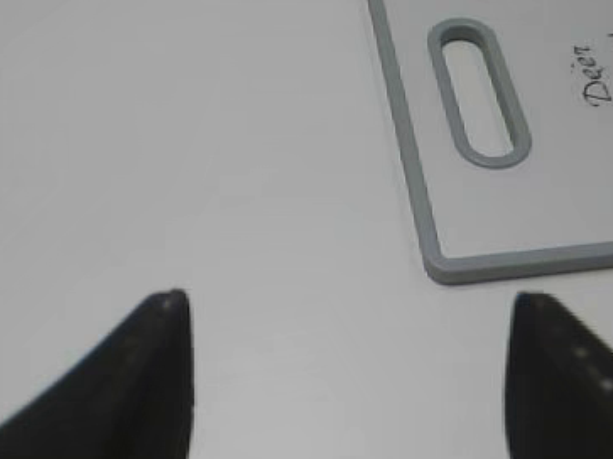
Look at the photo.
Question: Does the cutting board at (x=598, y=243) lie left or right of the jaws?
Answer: right

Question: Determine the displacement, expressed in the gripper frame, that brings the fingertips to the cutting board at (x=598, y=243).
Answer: right: 12.0 cm; down: 11.1 cm; forward: 24.5 cm

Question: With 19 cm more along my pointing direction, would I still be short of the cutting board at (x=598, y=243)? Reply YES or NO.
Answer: YES

